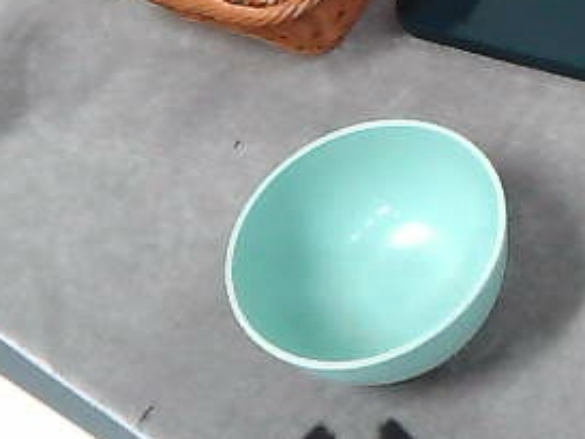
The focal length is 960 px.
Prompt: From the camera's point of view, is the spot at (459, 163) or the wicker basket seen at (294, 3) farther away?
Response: The wicker basket seen at (294, 3) is the more distant one.

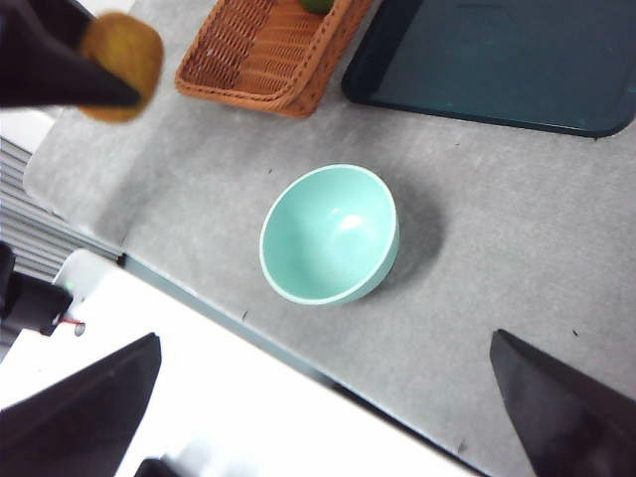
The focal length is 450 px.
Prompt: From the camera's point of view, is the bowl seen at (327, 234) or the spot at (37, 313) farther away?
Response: The spot at (37, 313) is the more distant one.

